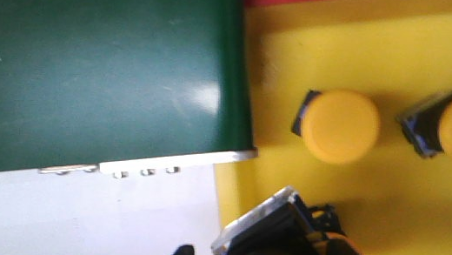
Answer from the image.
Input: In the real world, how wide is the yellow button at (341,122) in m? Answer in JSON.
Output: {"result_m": 0.037}
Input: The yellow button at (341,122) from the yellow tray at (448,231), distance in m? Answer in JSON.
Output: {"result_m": 0.137}
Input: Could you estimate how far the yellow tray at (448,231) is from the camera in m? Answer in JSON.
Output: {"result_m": 0.291}
